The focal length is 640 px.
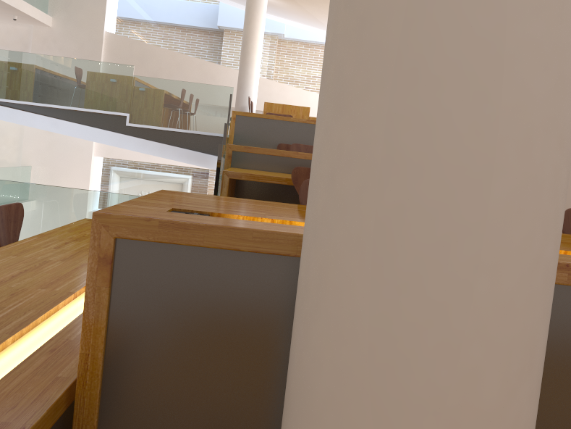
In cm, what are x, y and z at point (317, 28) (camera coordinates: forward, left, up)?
(1481, -74, 433)

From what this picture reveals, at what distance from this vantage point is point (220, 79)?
1470cm

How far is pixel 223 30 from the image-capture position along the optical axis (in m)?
14.8

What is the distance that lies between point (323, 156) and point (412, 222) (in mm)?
194

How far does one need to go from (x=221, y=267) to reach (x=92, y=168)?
14204mm

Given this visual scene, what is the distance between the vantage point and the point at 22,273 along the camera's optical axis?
7.80 feet

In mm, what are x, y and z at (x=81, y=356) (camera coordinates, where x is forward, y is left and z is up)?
(1363, 422, -293)

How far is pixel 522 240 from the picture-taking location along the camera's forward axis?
0.91 metres

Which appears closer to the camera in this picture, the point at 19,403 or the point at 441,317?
the point at 441,317

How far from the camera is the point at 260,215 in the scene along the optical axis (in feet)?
5.32

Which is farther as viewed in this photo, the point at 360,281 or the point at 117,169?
the point at 117,169

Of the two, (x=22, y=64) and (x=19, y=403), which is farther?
(x=22, y=64)

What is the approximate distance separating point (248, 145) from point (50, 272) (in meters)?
5.55

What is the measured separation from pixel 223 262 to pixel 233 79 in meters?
13.8

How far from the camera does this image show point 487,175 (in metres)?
0.88

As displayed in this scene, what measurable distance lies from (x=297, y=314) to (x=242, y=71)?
1222 centimetres

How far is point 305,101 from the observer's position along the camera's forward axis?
48.4 ft

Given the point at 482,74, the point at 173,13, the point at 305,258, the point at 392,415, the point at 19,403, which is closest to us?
the point at 482,74

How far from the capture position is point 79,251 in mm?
2905

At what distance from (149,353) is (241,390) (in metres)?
0.21

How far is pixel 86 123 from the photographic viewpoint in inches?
418

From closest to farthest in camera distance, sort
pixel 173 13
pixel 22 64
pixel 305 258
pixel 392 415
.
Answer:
1. pixel 392 415
2. pixel 305 258
3. pixel 22 64
4. pixel 173 13

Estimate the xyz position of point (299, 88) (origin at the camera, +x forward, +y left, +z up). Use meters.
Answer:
(14.73, -0.32, 2.90)
